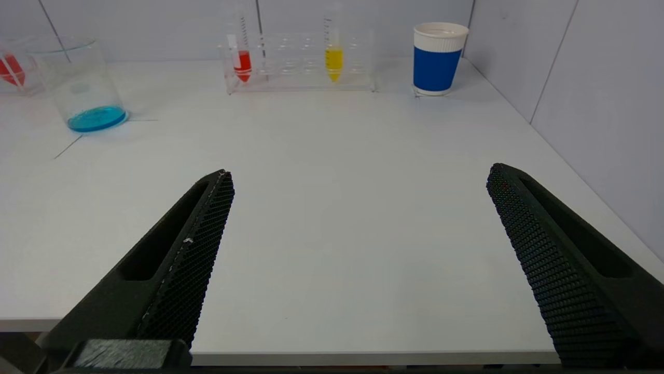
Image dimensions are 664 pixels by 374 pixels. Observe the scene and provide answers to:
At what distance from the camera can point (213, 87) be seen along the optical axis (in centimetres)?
57.0

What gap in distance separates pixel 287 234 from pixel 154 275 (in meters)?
0.223

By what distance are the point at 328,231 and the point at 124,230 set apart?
0.188 meters

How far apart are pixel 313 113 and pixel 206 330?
33.1 cm

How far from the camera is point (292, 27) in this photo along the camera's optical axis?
0.643 m

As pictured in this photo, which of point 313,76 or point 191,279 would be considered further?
point 313,76

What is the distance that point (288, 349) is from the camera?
0.220 metres

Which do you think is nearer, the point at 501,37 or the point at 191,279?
the point at 191,279

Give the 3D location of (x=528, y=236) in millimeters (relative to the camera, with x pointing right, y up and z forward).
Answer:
(57, -13, 98)

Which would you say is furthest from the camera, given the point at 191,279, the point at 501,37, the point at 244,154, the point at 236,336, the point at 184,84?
the point at 184,84

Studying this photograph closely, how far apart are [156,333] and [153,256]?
0.077 feet

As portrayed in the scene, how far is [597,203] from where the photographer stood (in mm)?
326

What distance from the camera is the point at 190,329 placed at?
8.7 cm

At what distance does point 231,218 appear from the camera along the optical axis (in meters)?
0.319

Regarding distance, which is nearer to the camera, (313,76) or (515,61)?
(515,61)

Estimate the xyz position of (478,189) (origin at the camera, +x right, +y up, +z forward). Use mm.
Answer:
(148, 2, 346)

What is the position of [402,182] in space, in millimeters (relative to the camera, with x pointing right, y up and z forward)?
(72, 9, 358)

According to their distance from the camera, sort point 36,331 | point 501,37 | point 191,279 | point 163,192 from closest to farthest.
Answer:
point 191,279, point 36,331, point 163,192, point 501,37

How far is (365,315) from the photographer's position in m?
0.239

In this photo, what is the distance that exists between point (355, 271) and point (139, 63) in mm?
658

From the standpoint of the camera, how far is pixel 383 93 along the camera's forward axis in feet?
1.755

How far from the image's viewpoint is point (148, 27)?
0.643 meters

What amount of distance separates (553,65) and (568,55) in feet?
0.091
